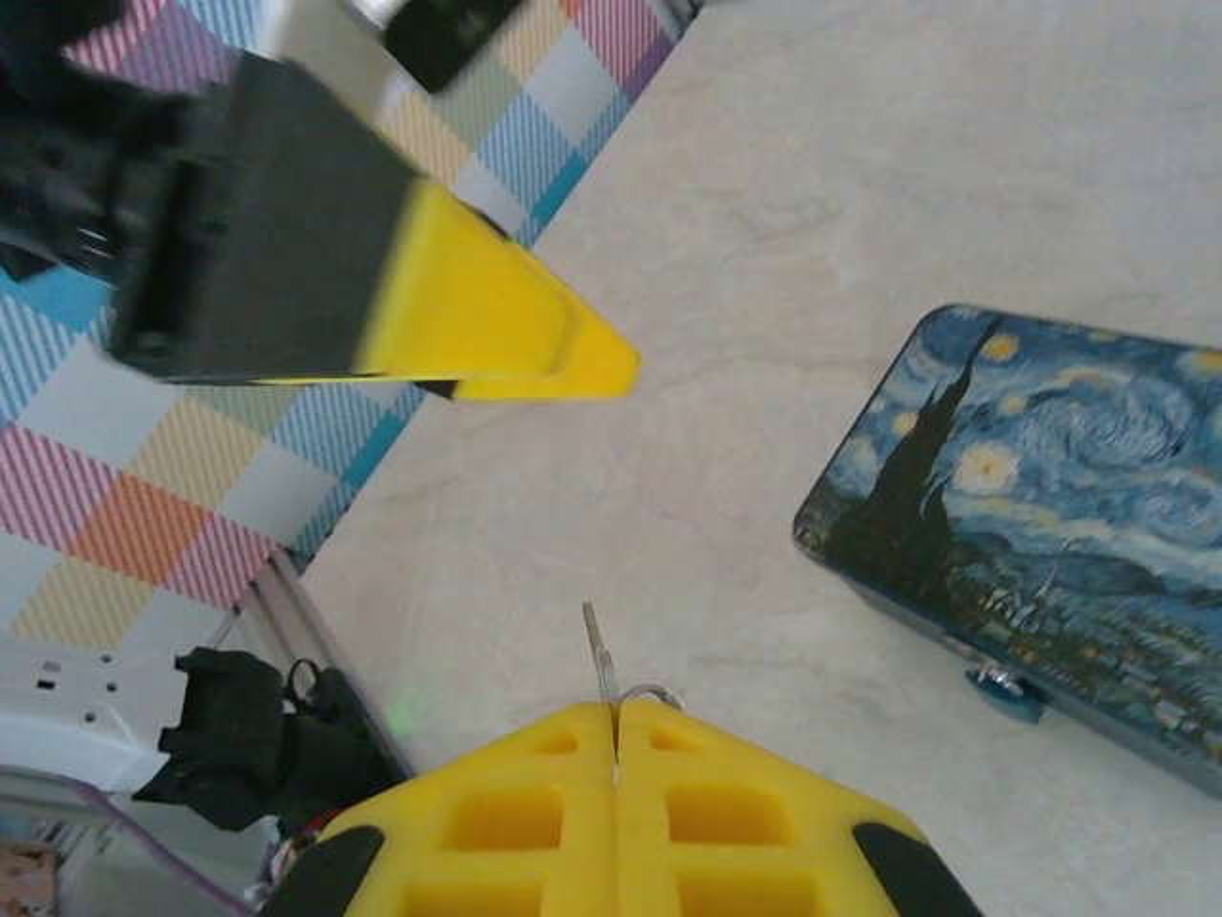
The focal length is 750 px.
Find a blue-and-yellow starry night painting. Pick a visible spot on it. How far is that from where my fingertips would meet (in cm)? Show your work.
Where the fingertips would meet: at (614, 744), depth ~ 9.3 cm
Blue-and-yellow starry night painting: at (1020, 488), depth ~ 27.2 cm
Forward = object depth - fingertip depth = 27.2 - 9.3 = 17.9 cm
Right of the fingertips ~ 15.1 cm
Down from the fingertips ~ -2.5 cm
Distance = sqrt(forward**2 + right**2 + down**2) = sqrt(17.9**2 + 15.1**2 + (-2.5)**2) = 23.6 cm
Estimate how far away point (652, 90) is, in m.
0.751
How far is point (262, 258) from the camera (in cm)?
12.8
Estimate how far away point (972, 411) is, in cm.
29.8
